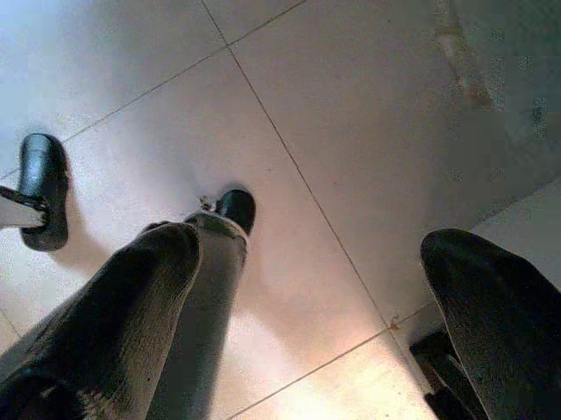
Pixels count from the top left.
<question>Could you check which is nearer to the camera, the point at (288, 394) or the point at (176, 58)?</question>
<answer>the point at (176, 58)</answer>
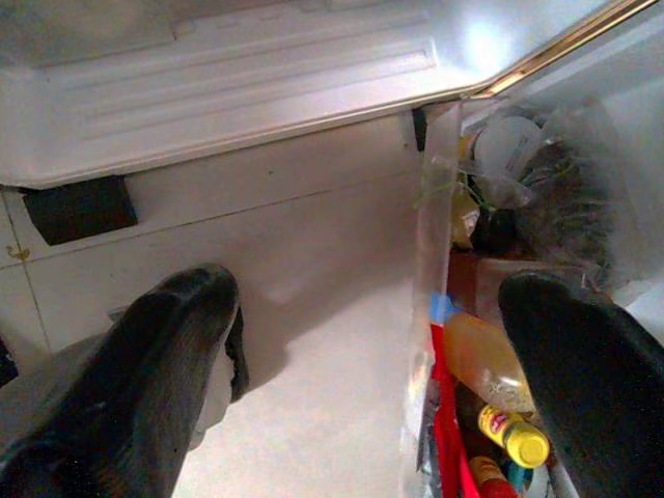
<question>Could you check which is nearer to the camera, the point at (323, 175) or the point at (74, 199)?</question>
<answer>the point at (74, 199)</answer>
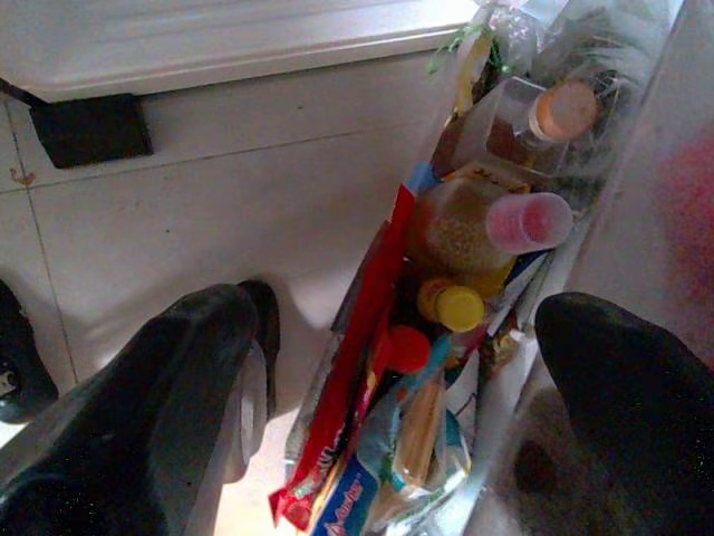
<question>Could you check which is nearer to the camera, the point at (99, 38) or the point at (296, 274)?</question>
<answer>the point at (99, 38)</answer>
